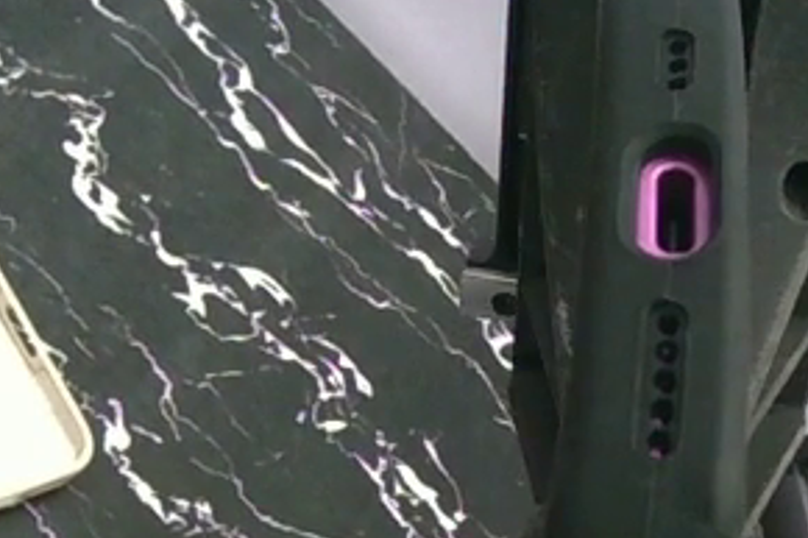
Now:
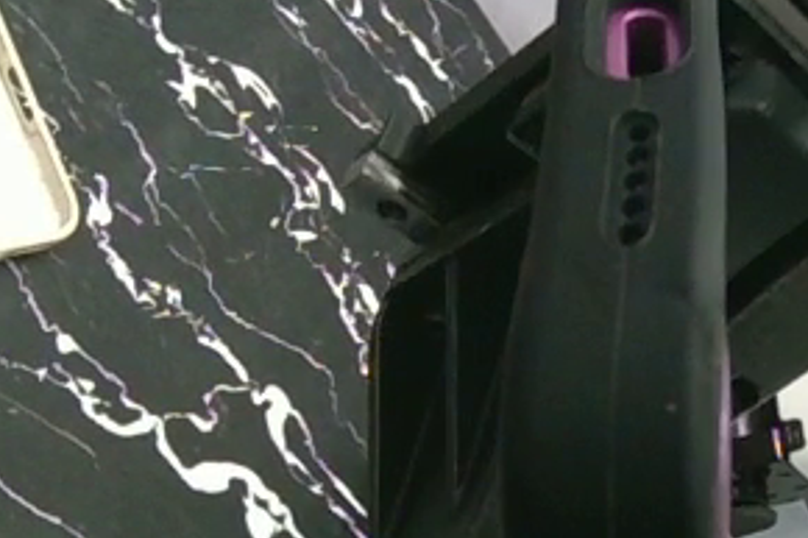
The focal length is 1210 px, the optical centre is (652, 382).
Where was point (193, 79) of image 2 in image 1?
[200, 287]
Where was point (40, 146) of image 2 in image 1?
[47, 380]
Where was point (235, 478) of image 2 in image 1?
out of view
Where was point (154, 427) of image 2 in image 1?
out of view
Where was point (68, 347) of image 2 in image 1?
out of view
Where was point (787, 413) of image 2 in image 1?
out of view
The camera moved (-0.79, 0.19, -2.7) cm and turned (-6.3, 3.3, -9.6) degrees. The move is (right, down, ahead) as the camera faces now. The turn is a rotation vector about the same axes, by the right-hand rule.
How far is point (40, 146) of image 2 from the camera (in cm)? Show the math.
Match in image 1: (47, 380)
Lens distortion: small
Corrected for the turn = (47, 380) rotated by (6.3, -3.3, 9.6) degrees = (-29, 133)
Disparity in x = -29 - 40 = -69 px
Pixels from centre = -29 - 652 = -681 px
Depth = (focal length * move right - pixels from centre * move ahead) / disparity = (1210 * (-0.79) - (-681) * (-2.7)) / (-69) = (-955.9 - 1838.7) / (-69) = -2794.6 / (-69) = 40.5 cm
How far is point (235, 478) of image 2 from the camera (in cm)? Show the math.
Match in image 1: out of view, so can't triangulate
Estimated depth: about 44.9 cm
